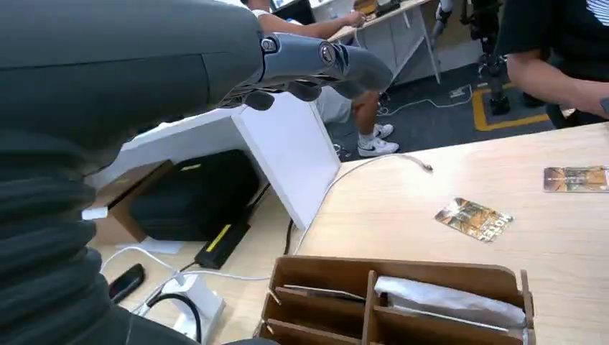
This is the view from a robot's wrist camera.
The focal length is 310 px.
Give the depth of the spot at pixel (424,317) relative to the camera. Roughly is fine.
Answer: Approx. 20 cm.
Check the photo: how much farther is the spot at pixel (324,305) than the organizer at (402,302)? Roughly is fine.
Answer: Approx. 3 cm.
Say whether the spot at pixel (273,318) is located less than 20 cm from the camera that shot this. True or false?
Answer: False.
